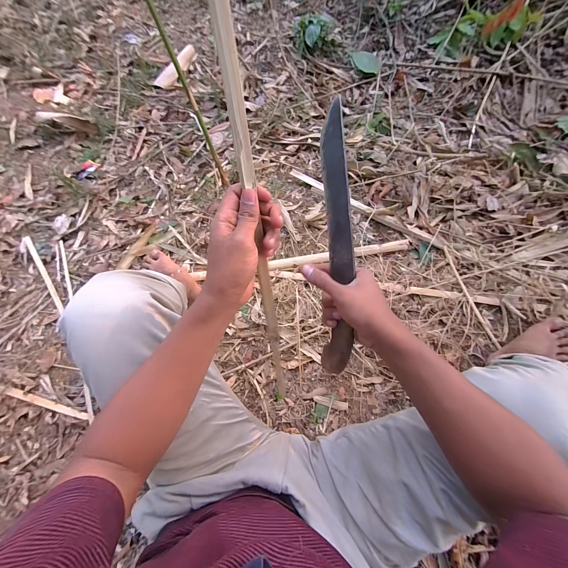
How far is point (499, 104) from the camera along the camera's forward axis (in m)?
1.033

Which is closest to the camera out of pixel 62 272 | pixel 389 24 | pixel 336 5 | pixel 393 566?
pixel 393 566

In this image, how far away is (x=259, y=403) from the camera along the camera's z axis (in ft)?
2.027

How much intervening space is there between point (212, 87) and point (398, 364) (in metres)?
1.455

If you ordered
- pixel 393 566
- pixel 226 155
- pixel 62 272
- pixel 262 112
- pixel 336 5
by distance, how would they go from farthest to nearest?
pixel 336 5
pixel 262 112
pixel 226 155
pixel 62 272
pixel 393 566

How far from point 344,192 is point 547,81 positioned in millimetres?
1483

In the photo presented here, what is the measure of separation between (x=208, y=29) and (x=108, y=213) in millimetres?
1392

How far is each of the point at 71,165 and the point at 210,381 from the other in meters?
1.198

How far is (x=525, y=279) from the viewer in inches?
27.43

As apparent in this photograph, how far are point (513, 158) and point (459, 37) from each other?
839 mm

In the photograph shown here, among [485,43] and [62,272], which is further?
[485,43]

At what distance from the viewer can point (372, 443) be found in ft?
1.236

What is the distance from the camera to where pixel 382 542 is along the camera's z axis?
12.81 inches

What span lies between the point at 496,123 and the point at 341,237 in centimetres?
117.7

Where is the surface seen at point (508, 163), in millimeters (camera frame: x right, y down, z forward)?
(793, -425, 879)

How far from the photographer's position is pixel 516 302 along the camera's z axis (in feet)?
2.273

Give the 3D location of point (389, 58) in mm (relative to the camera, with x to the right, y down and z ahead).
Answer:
(522, -1113, 1229)

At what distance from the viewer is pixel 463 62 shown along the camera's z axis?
113.1 centimetres

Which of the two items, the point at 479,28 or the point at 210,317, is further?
the point at 479,28

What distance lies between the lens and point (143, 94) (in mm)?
1193

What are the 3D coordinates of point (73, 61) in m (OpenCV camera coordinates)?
(-1.127, -1.190, 1.332)

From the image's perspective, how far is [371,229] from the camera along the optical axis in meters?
0.839
